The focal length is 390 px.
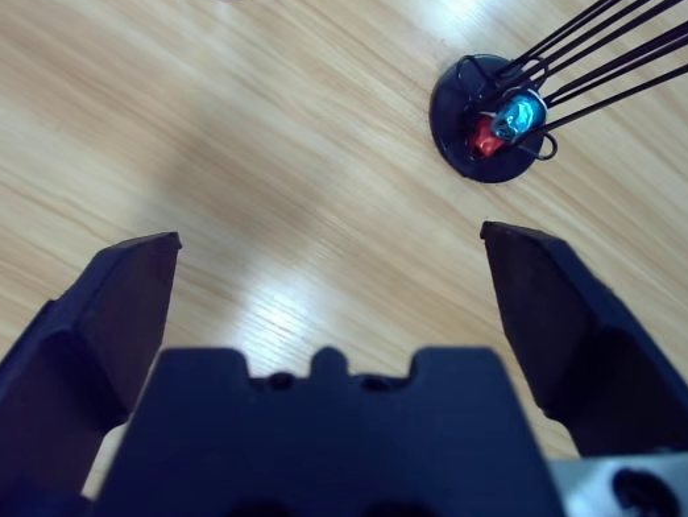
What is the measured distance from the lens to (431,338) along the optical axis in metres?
0.336

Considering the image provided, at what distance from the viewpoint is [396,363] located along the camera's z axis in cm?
32.7

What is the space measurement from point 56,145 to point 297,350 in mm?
222

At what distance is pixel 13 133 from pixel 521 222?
1.315 feet

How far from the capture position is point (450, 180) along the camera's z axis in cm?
34.2

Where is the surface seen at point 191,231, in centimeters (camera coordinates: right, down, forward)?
(-11.1, -2.0, 28.1)

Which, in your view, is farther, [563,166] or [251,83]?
[563,166]

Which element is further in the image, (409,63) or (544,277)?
(409,63)

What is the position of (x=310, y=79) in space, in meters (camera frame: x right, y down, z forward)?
(-0.027, -0.141, 0.307)

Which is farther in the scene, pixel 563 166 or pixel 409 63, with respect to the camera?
pixel 563 166

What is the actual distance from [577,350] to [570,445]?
1.236 feet

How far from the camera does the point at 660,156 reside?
0.410 m

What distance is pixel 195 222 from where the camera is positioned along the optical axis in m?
0.282

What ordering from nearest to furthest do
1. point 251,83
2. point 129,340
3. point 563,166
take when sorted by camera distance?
point 129,340, point 251,83, point 563,166

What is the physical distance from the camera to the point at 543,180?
37.0 centimetres

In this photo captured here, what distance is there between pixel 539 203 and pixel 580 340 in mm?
325

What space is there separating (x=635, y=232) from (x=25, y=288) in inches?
20.70

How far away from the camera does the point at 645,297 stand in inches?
15.87

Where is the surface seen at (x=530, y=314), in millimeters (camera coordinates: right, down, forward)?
(46, 14, 99)

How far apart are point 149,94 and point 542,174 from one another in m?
0.338

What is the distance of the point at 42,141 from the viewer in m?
0.253

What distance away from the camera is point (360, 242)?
1.044 feet

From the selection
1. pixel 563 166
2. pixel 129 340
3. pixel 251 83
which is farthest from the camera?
pixel 563 166
